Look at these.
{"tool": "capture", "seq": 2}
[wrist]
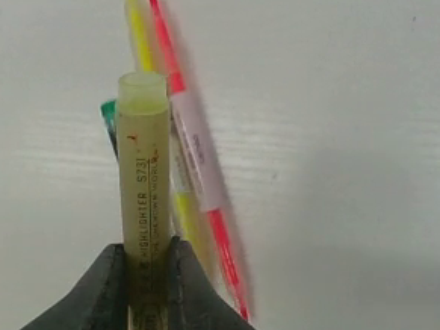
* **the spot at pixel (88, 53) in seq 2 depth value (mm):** 266
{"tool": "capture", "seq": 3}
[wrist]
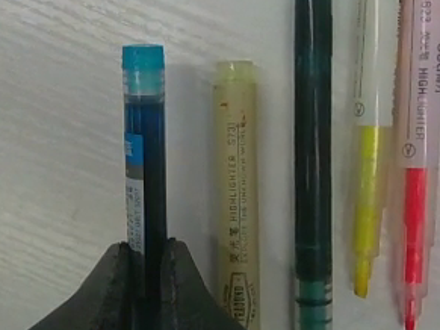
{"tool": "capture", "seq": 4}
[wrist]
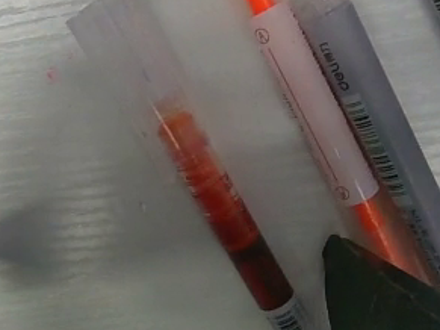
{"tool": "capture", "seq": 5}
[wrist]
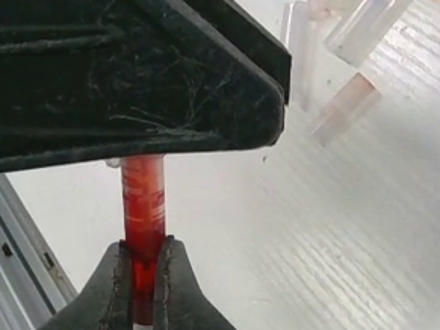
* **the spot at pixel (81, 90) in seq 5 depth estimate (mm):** 104
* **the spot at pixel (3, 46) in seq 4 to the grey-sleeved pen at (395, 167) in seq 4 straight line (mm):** 92
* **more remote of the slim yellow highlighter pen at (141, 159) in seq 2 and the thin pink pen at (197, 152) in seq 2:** thin pink pen
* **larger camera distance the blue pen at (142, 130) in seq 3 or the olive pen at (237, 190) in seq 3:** olive pen
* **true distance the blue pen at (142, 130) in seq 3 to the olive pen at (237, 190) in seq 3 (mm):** 37
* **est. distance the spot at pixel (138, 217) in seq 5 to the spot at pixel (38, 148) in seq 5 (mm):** 36
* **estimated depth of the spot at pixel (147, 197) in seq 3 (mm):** 131
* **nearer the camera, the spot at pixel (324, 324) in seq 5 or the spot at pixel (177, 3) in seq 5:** spot at pixel (177, 3) in seq 5
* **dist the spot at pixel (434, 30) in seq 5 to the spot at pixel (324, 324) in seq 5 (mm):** 125
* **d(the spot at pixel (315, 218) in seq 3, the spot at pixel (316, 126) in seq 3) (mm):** 23
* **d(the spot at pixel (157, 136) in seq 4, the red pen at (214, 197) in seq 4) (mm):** 19
